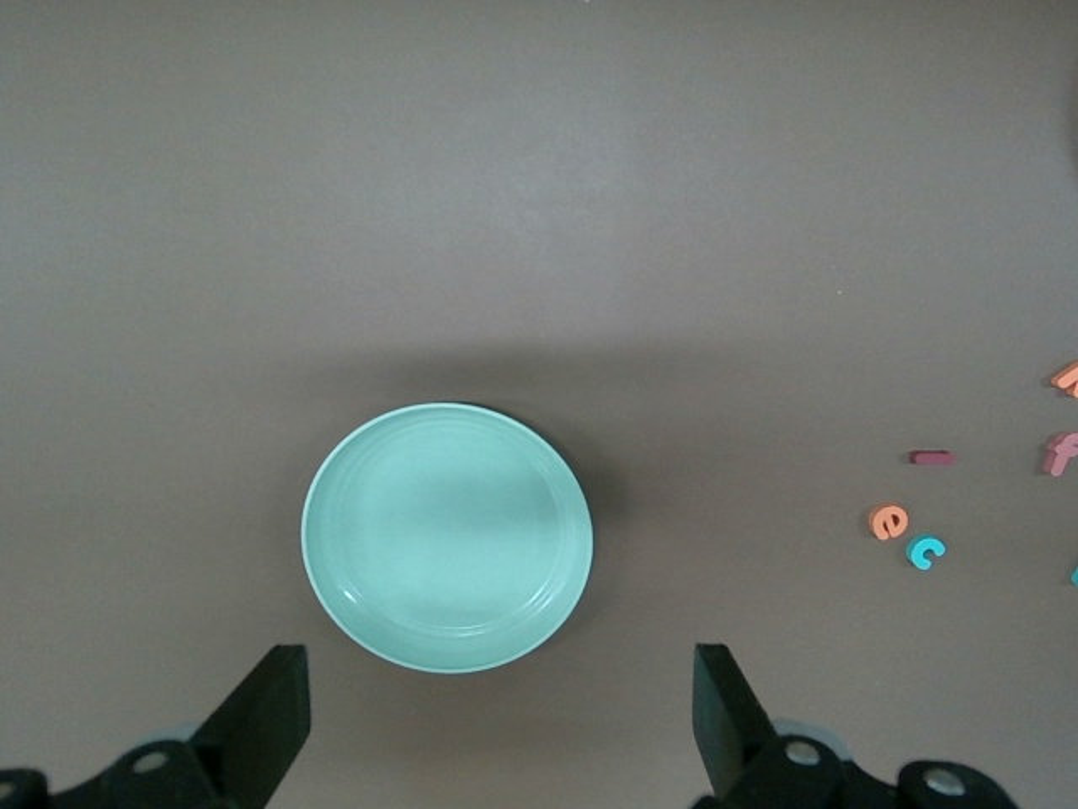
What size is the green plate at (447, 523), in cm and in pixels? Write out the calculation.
Actual size ≈ 19.6 cm
Edge pixels: (302, 537), (592, 537)
Apparent size = 592 - 302 = 290 px
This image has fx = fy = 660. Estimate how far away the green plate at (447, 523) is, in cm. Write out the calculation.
Distance = focal length × actual size / apparent size = 660 × 19.6 / 290 = 44.6 cm
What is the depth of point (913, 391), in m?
0.45
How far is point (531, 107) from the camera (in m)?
0.41
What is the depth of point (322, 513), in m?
0.44
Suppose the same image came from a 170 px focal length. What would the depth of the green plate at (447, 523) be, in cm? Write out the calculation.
Distance = focal length × actual size / apparent size = 170 × 19.6 / 290 = 11.5 cm
